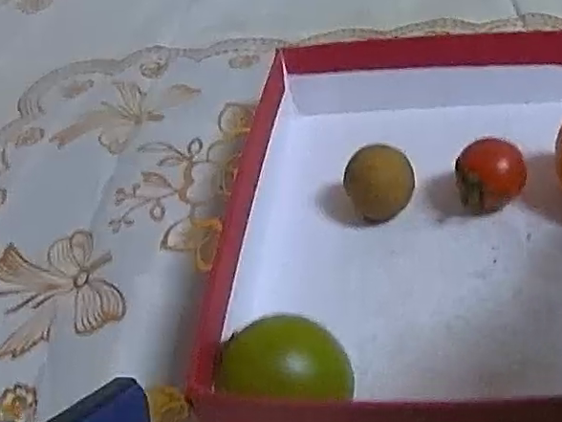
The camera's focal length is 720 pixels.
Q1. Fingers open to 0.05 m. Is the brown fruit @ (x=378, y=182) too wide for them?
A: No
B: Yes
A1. A

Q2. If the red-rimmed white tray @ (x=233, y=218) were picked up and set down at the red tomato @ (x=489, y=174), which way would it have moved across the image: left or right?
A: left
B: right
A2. B

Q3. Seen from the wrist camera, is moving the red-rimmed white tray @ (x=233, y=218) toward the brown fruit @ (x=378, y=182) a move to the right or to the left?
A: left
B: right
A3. B

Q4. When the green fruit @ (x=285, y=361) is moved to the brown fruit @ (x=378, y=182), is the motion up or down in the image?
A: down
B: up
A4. B

